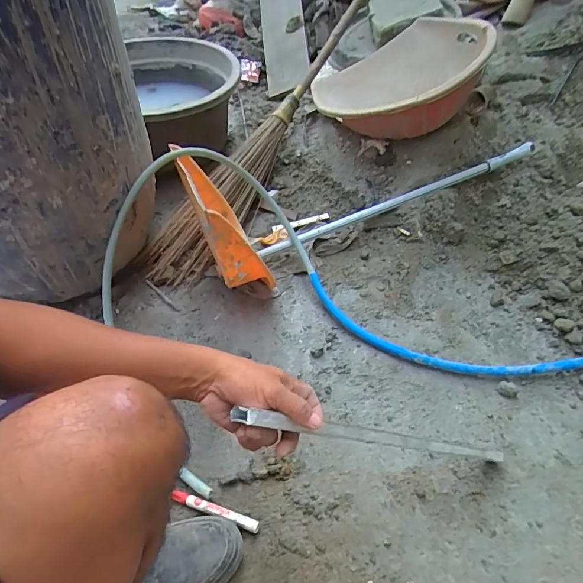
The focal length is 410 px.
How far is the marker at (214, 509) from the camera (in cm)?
61.9
